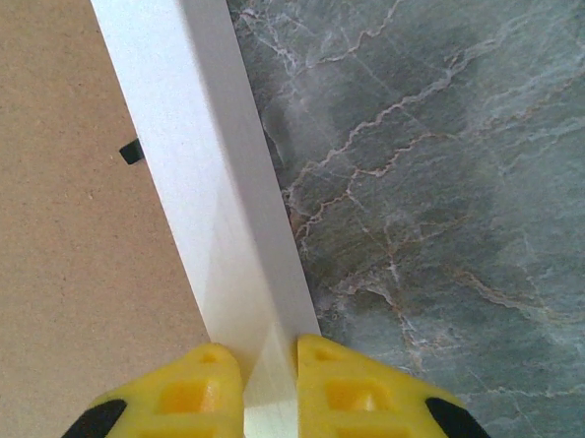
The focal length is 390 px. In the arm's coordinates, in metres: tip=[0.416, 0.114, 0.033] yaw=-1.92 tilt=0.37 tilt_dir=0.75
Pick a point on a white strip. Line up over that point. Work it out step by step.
White strip: pixel (270, 373)
Going straight down, the gripper lands at: (275, 357)
Offset right in the image ≈ 0.001 m
Offset up in the image ≈ 0.003 m
Image right, in the arm's axes = (cos(yaw), sin(yaw)) = (cos(-1.92), sin(-1.92)) = (-0.342, -0.940)
Image up, in the arm's axes = (-sin(yaw), cos(yaw)) = (0.940, -0.342)
Move = offset right × image right + offset up × image up = 0.001 × (-0.342, -0.940) + 0.003 × (0.940, -0.342) = (0.002, -0.002) m
Goal = tip + move = (0.416, 0.114) + (0.002, -0.002) = (0.418, 0.112) m
Length of the move = √(0.002² + (-0.002)²) = 0.003 m
Already lined up (within 0.02 m)? 0.003 < 0.02, so yes
